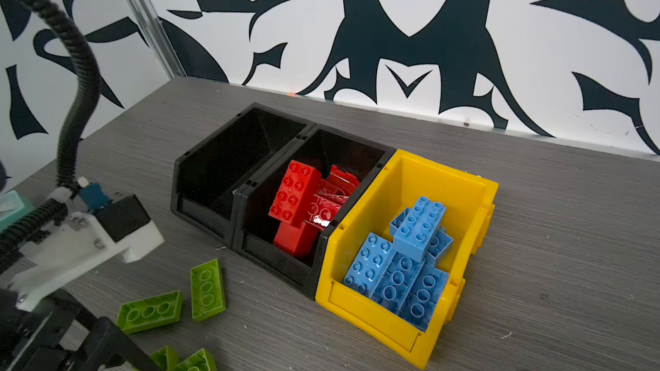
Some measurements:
What's the biggest dimension of the yellow container?
Answer: 7.2 inches.
Which is nearer to us in this shot, the adjoining black bin at (260, 134) or the green brick at (206, 284)?
Answer: The green brick.
Could you tell me whether the yellow container would fit into a gap 3 inches wide?
Answer: No.
I need the actual distance from the yellow container at (411, 177) to the green brick at (206, 284), not the on-screen one.
Answer: 10.4 inches.
how far away is the yellow container from the camera in this shot
Answer: 14.4 inches.
